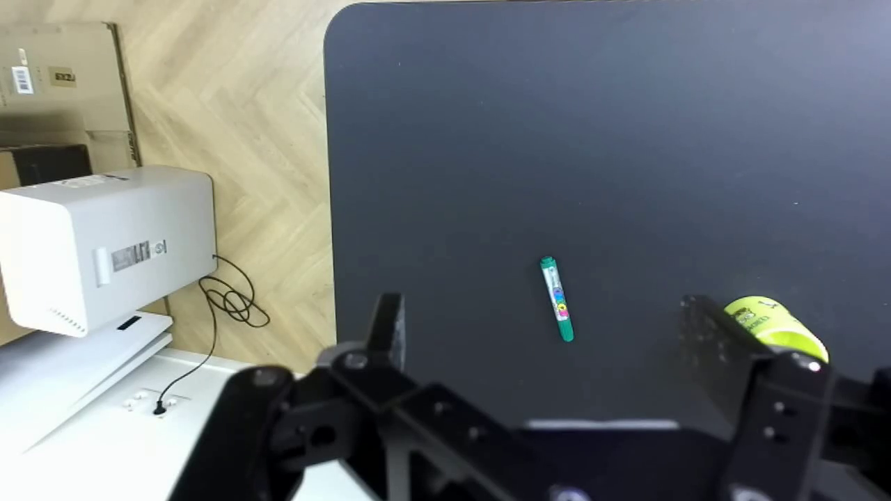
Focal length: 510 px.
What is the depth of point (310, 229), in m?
1.559
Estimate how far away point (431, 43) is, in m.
0.620
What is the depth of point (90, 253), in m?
1.243
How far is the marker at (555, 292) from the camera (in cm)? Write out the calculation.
Real size ≈ 12.1 cm
Edges: (545, 256), (569, 341)
Apparent size = √((569 − 545)² + (341 − 256)²) = 88 px
Distance = focal length × real size / apparent size = 510 × 12.1 / 88 = 70.1 cm
